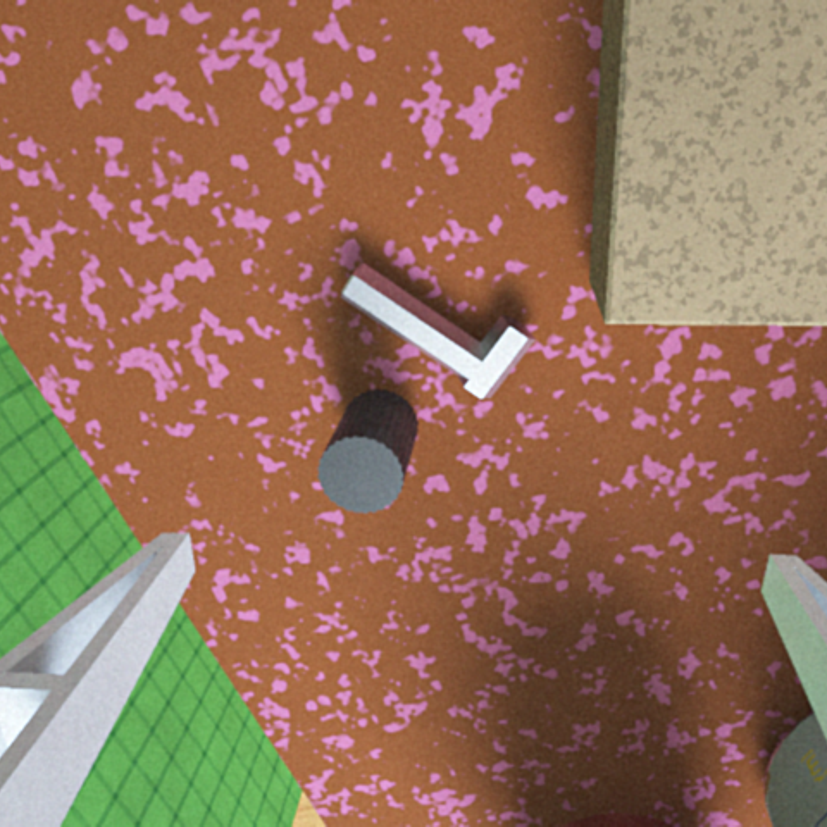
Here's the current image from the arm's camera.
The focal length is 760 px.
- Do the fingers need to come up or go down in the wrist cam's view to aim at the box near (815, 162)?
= up
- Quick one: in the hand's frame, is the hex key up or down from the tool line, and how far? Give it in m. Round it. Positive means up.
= 0.01
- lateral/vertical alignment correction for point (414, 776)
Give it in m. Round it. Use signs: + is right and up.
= [-0.02, -0.13]
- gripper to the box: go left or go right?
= right
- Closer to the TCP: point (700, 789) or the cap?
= cap
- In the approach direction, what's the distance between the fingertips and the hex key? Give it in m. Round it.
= 0.07
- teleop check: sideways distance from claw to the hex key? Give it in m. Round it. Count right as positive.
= -0.01
